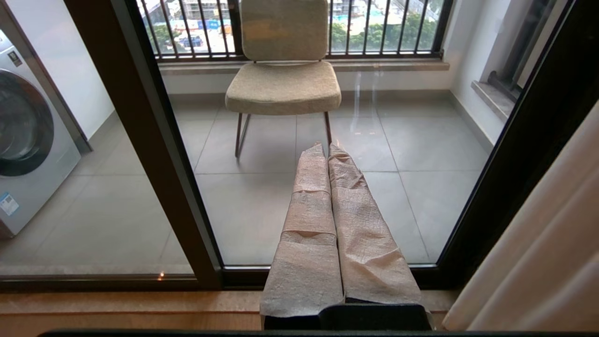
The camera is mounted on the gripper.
**Question:** How far into the scene is the spot at x=53, y=290, counting from the camera? Roughly is fine.
**Answer:** It's about 46 inches away.

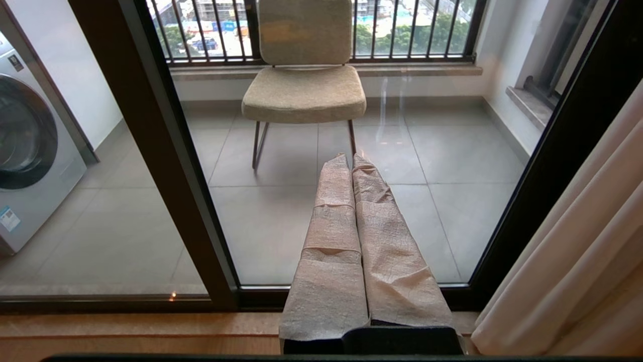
**Question:** How far into the scene is the spot at x=126, y=311, counting from the camera? Roughly is fine.
**Answer:** It's about 46 inches away.

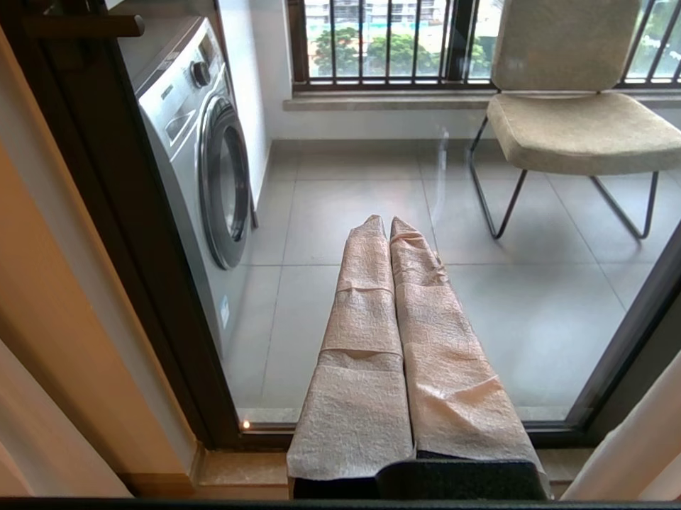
**Question:** How far into the scene is the spot at x=275, y=452, counting from the camera? Roughly is fine.
**Answer:** It's about 45 inches away.

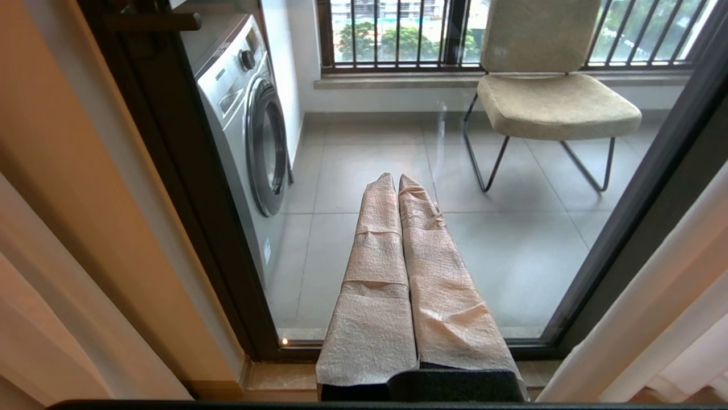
**Question:** How far into the scene is the spot at x=370, y=78, counting from the camera? Roughly is fine.
**Answer:** It's about 73 inches away.

